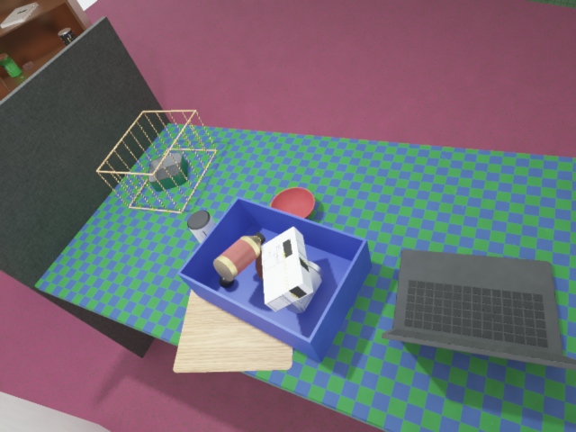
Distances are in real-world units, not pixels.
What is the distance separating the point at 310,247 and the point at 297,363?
11.78 inches

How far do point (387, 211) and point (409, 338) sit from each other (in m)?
0.460

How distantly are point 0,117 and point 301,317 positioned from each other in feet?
3.173

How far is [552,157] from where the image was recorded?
3.333ft

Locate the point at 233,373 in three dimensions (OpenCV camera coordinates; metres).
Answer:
(-0.217, 0.630, 1.549)

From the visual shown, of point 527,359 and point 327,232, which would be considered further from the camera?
point 327,232

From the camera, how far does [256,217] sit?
42.37 inches

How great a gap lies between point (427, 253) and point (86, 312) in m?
1.190

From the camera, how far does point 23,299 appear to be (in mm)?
2100

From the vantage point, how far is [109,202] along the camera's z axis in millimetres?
1376

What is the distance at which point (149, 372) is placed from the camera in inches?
64.81

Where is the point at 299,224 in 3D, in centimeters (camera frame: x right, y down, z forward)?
(2.8, 2.1, 97.0)

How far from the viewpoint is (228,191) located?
1254mm

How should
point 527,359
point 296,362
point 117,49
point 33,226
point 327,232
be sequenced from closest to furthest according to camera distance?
point 527,359, point 296,362, point 327,232, point 33,226, point 117,49

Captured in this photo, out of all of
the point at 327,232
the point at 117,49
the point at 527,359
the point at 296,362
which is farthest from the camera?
the point at 117,49

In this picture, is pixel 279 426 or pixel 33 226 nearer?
pixel 33 226

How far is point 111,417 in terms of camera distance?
5.142 ft

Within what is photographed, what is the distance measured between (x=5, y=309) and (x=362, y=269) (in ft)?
6.905

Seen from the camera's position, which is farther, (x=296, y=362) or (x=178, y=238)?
(x=178, y=238)

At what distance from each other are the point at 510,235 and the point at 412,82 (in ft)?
5.711

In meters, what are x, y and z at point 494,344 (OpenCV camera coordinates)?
(0.408, 0.253, 0.766)

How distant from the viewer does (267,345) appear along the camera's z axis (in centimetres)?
89.6

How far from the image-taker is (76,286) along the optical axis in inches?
45.84
